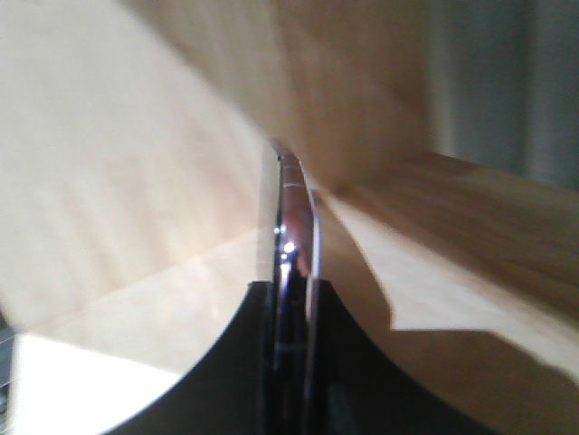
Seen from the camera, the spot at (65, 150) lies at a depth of 0.234 meters.
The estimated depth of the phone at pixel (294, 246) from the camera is 0.094 meters.
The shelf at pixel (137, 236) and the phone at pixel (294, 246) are 0.194 meters apart.
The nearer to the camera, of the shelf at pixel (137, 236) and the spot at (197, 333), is the spot at (197, 333).
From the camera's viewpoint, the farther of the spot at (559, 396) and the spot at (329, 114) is the spot at (329, 114).
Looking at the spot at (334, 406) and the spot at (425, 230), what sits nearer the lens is the spot at (334, 406).
